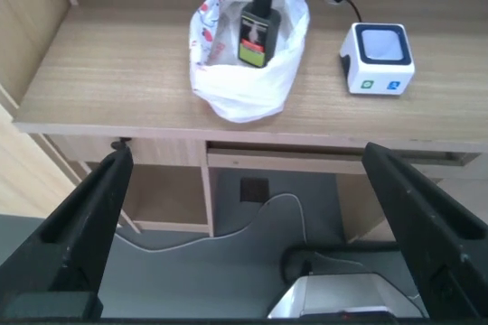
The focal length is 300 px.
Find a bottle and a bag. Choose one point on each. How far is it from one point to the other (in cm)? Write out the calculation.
Bottle: pixel (259, 16), depth ≈ 47.8 cm
Bag: pixel (246, 90), depth ≈ 44.4 cm
Difference across the image ≈ 13.1 cm
Depth difference = 47.8 − 44.4 = 3.4 cm
Straight-line distance = √(difference across the image² + depth difference²) = √(13.1² + 3.4²) = 13.5 cm
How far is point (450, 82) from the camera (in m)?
0.552
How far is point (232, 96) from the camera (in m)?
0.449
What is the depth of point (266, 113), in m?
0.475
